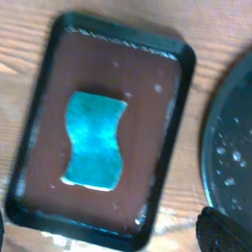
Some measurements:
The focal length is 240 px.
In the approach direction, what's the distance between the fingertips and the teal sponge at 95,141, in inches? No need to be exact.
I'd say 8 inches.
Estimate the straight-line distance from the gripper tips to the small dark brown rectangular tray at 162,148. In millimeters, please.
250 millimeters away.
